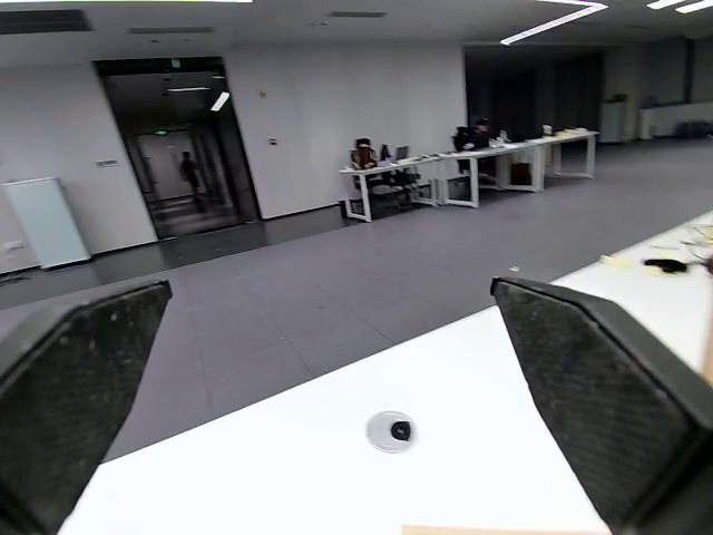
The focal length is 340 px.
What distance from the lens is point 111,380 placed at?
72mm

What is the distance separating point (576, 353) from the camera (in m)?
0.065

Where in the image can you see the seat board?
(490, 531)

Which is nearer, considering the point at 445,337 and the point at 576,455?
the point at 576,455

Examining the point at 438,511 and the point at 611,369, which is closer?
the point at 611,369

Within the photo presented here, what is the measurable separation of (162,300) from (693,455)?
0.109 m

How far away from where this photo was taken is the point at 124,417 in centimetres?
7.7

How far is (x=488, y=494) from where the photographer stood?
0.323m

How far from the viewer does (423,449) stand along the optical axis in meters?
0.381

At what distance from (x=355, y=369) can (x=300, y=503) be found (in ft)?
0.721

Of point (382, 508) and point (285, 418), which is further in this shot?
point (285, 418)

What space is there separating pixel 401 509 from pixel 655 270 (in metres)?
0.780

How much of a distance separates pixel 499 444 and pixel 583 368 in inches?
14.82

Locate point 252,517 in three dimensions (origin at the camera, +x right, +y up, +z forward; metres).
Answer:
(-0.096, -0.232, 0.328)

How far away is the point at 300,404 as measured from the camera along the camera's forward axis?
474mm

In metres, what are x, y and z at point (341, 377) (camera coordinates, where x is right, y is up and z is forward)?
(-0.015, -0.152, 0.519)

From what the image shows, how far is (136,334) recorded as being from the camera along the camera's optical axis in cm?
8.1

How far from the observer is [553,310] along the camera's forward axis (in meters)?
0.071
